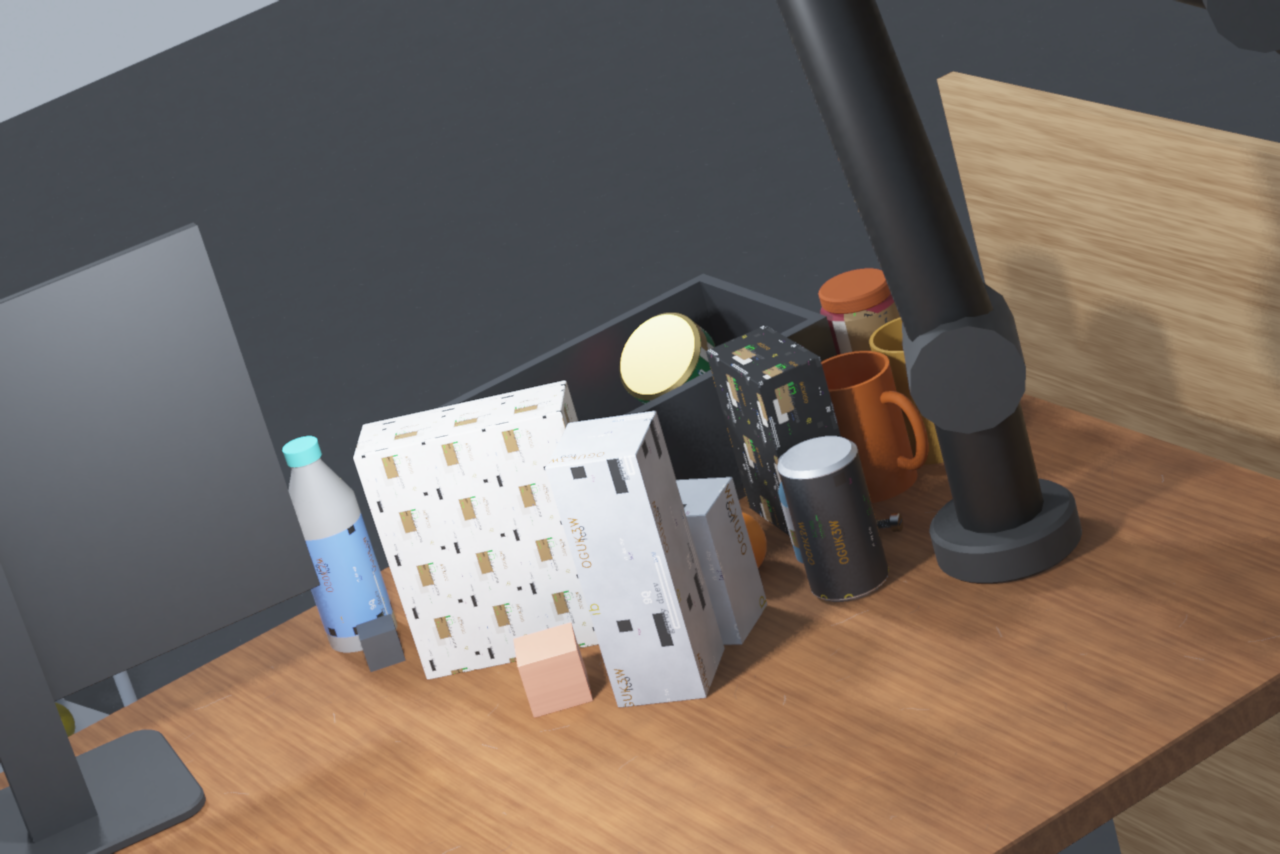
- the bottle seen at (336, 547) distance to camera: 2.80m
- d(the can seen at (664, 356), the point at (150, 742)): 0.56m
- estimated 3D distance, the cube seen at (380, 642) to the box seen at (769, 409): 0.38m
- sensor-to-box seen at (769, 409) distance: 2.76m
- distance from camera to the point at (150, 742): 2.77m
- the can seen at (664, 356) range from camera: 2.93m
